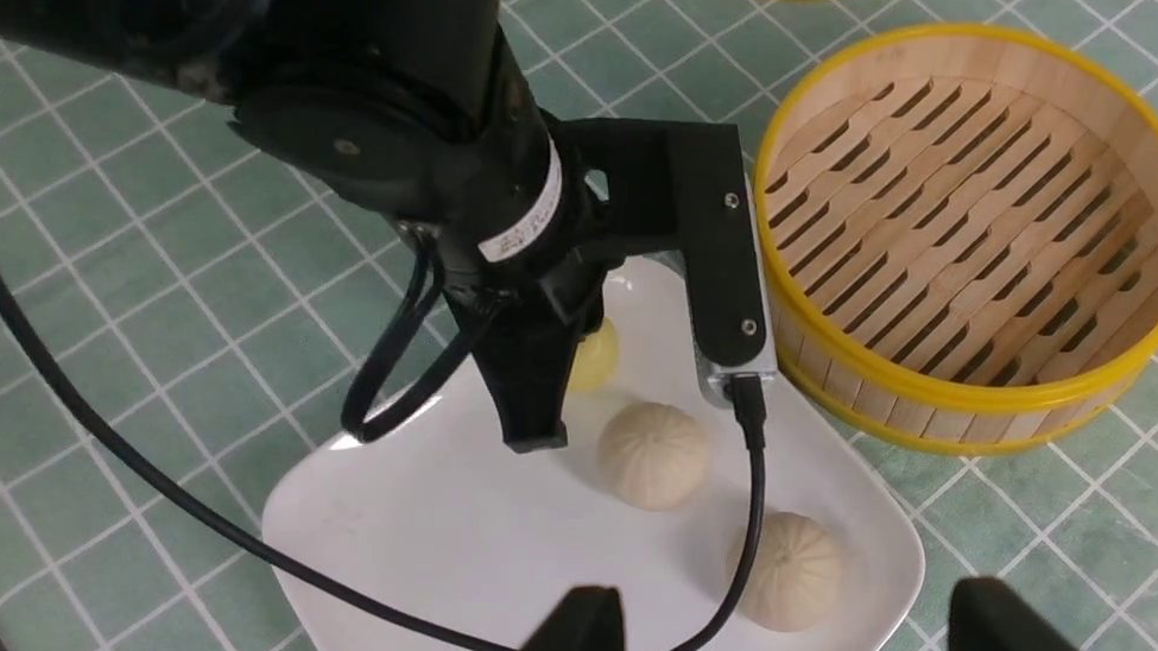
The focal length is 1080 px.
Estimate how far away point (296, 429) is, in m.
0.54
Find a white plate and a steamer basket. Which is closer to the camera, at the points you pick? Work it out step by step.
White plate: at (462, 526), depth ≈ 51.3 cm
Steamer basket: at (980, 200), depth ≈ 58.1 cm
Compare the depths: 51.3 < 58.1
Answer: white plate
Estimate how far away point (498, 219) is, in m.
0.31
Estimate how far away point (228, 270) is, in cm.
57.3
